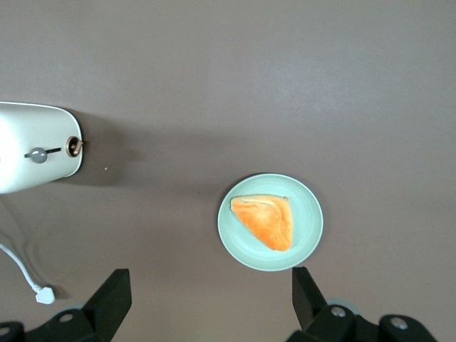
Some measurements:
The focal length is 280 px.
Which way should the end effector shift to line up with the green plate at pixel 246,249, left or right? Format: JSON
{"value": "right"}
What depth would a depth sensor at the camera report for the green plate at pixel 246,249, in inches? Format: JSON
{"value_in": 21.7}
